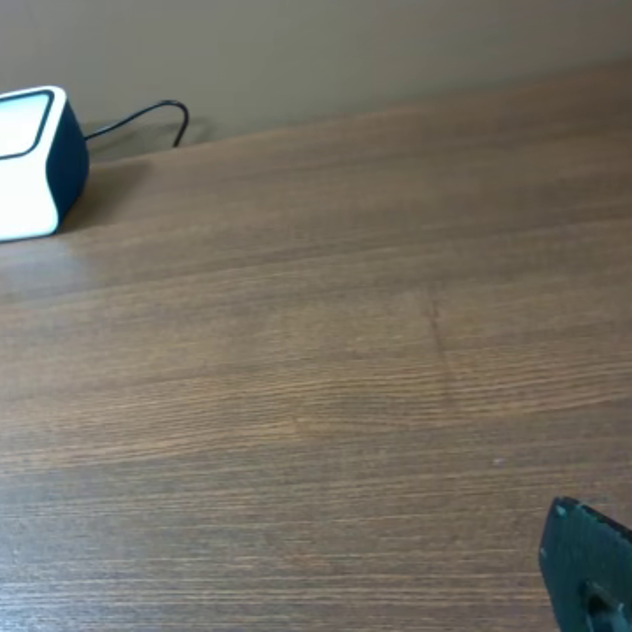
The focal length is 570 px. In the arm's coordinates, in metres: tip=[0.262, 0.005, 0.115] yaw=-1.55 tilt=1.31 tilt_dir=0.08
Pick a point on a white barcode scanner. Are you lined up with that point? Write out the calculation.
White barcode scanner: pixel (18, 176)
Going straight down, the gripper lands: below the picture
Gap right in the picture ≈ -0.222 m
Gap up in the picture ≈ 0.366 m
Picture right, in the arm's axes = (cos(yaw), sin(yaw)) = (cos(-1.55), sin(-1.55)) = (0.021, -1.000)
Picture up, in the arm's axes = (-sin(yaw), cos(yaw)) = (1.000, 0.021)
Move = gap right · picture right + gap up · picture up = -0.222 · (0.021, -1.000) + 0.366 · (1.000, 0.021) = (0.361, 0.230) m
Goal = tip + move = (0.262, 0.005) + (0.361, 0.230) = (0.623, 0.235) m
Length of the move = √(0.361² + 0.230²) = 0.428 m
Lined up (within 0.02 m)? 0.428 ≥ 0.02, so no
